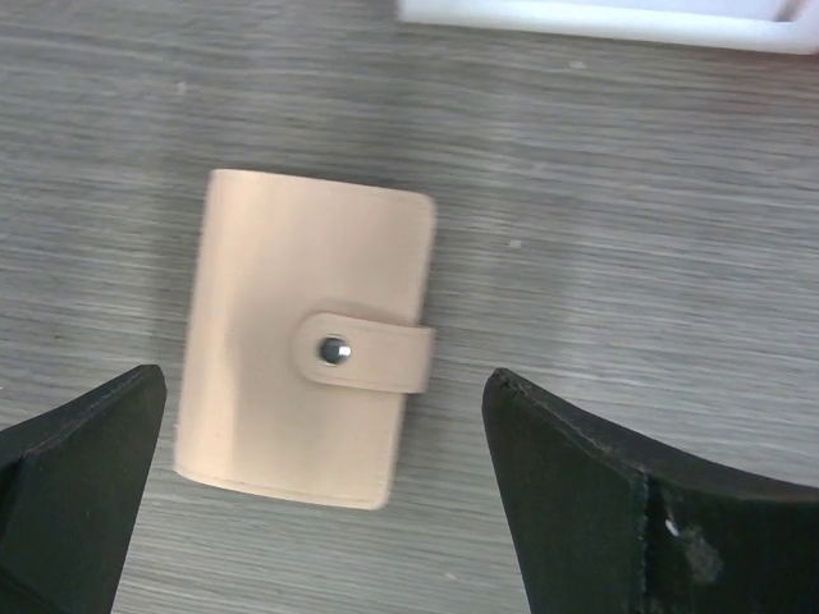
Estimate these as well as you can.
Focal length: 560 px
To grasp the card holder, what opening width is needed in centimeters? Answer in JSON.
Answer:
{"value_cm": 8.1}
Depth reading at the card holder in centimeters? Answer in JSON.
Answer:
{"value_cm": 17.5}
